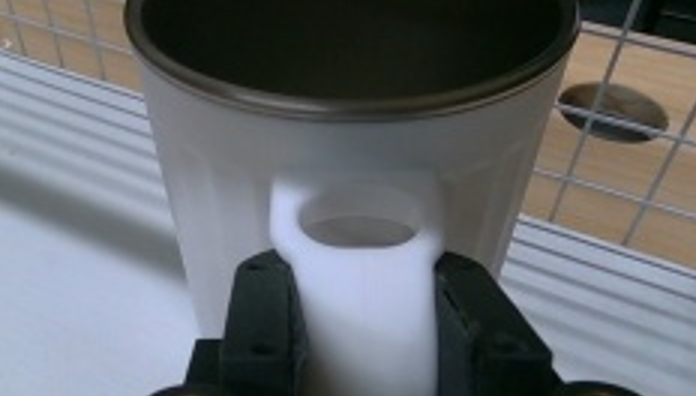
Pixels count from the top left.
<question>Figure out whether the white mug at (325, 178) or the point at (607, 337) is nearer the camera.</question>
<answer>the white mug at (325, 178)</answer>
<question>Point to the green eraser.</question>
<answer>The camera can't see the green eraser from here.</answer>
